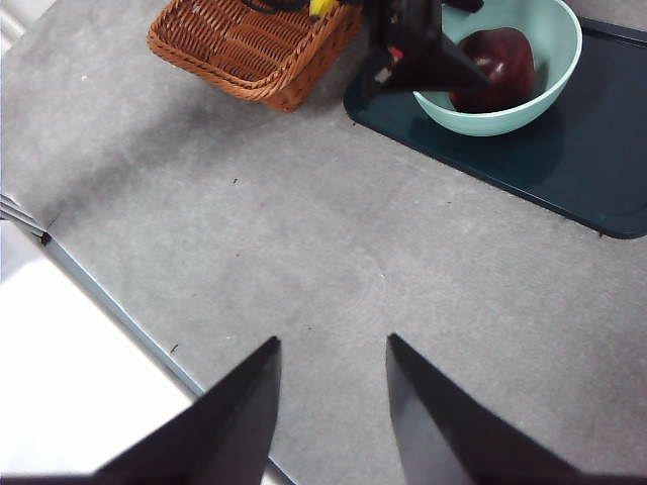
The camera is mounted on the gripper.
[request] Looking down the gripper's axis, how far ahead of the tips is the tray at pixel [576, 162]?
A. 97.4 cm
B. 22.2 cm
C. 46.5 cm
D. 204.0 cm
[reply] B
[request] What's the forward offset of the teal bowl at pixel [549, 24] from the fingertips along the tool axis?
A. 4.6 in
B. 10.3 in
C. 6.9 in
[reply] B
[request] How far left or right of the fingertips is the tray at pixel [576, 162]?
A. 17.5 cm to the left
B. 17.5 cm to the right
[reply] B
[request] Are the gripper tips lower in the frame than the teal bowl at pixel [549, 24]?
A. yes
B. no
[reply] A
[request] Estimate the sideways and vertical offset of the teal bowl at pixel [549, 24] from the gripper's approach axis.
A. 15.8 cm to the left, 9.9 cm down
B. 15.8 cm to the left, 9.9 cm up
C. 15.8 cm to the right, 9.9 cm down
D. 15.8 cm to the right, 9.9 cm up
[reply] D
